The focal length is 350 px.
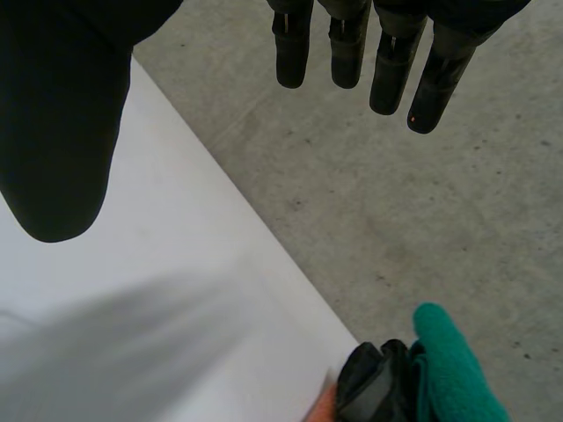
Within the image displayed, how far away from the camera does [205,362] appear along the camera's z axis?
0.283 metres

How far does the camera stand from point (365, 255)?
2.048ft

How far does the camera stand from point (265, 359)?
13.96 inches

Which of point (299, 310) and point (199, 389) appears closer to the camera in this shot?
point (199, 389)

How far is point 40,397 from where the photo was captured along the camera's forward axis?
6.93 inches

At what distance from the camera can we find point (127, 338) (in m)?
0.241

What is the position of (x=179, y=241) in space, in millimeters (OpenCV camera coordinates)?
(-109, 36, 379)

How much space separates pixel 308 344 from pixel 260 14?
1.998 feet

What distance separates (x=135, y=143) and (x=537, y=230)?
24.34 inches

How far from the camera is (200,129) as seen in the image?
2.374ft

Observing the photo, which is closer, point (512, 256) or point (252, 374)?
point (252, 374)

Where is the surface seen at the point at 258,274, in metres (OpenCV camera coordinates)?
(-0.028, 0.093, 0.485)

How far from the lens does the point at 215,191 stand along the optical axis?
584 mm

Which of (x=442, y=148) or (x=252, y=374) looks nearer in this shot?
(x=252, y=374)

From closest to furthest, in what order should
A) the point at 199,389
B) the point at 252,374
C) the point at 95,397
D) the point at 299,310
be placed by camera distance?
1. the point at 95,397
2. the point at 199,389
3. the point at 252,374
4. the point at 299,310

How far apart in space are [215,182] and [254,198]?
9.8cm

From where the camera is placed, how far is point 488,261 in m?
0.564

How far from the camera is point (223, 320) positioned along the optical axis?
0.343 metres

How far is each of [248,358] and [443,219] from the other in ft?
1.368

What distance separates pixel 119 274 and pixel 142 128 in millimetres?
306

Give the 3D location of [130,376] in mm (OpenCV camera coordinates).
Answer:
(-96, 109, 223)

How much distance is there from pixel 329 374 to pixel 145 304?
0.911 ft

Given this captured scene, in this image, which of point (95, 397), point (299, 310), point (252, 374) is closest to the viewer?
point (95, 397)
